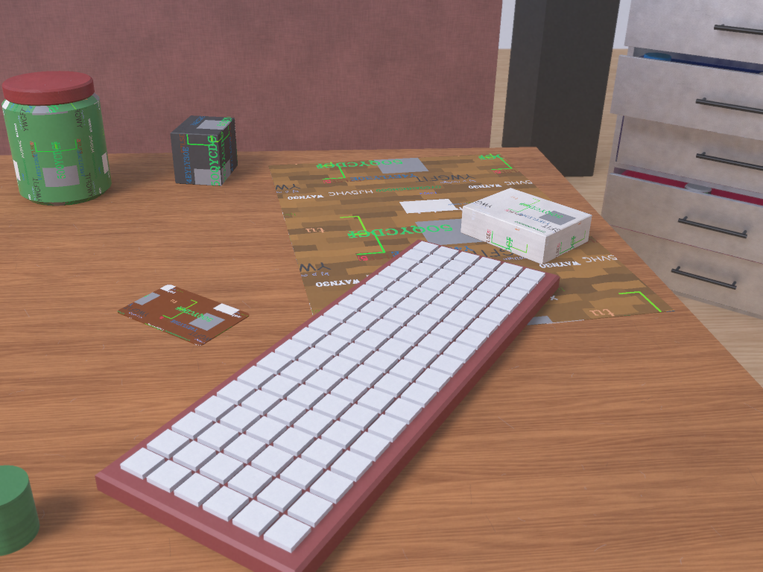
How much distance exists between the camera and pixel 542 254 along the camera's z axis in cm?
67.3

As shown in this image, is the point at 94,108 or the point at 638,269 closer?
the point at 638,269

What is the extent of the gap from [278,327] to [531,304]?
0.19 meters

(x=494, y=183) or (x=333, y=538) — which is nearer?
(x=333, y=538)

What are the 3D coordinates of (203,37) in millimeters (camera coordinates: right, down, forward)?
(-253, -352, 1116)

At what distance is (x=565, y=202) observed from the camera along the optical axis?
81.0 centimetres

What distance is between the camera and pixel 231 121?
85.1cm

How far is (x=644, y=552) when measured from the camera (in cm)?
39.2

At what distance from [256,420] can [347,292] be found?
0.17 meters

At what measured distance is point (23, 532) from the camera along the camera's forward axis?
383 mm

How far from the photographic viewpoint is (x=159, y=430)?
1.459ft

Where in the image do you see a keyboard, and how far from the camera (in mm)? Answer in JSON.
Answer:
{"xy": [330, 410], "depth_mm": 461}

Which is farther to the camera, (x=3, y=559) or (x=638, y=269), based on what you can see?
(x=638, y=269)

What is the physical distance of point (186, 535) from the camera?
0.39 metres

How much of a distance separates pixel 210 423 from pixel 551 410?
20.9 cm

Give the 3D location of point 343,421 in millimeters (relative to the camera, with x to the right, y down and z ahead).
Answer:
(-22, 78, 454)

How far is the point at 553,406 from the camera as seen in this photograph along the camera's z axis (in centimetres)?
49.8

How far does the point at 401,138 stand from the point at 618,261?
1.963ft
